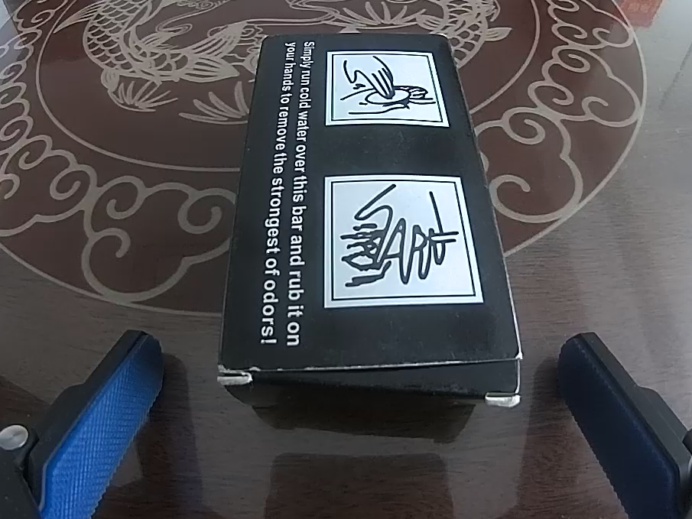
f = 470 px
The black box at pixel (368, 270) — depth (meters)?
0.091
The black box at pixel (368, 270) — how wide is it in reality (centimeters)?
5.5
